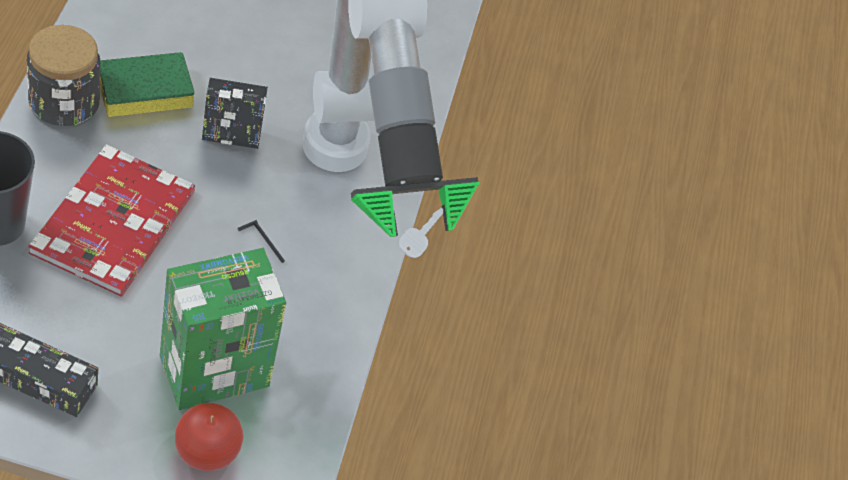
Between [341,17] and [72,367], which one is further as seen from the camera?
[341,17]

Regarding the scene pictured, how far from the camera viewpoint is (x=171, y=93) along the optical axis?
179.8 centimetres

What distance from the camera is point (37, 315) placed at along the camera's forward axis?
161.7cm

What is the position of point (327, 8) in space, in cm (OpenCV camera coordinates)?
(-12.8, -30.6, 197.2)

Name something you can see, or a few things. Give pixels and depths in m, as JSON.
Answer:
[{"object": "jar", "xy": [63, 75], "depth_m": 1.702}, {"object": "hex key", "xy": [264, 236], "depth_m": 1.729}]

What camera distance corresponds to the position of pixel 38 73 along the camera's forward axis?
171.2 centimetres

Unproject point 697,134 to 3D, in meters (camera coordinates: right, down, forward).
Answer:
(0.573, -0.221, 3.127)

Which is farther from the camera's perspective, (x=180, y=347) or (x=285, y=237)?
(x=285, y=237)

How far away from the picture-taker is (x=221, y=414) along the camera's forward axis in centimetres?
151.6

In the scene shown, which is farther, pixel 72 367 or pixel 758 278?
pixel 758 278

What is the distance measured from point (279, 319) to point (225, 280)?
69 mm

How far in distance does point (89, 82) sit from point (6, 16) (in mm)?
1338

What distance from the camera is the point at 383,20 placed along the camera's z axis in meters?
1.469

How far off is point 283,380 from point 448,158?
54.58 inches

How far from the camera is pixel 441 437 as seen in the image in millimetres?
2583

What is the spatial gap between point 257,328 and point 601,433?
1.267 m

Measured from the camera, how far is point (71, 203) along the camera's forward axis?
5.562 feet

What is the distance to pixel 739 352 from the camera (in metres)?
2.811
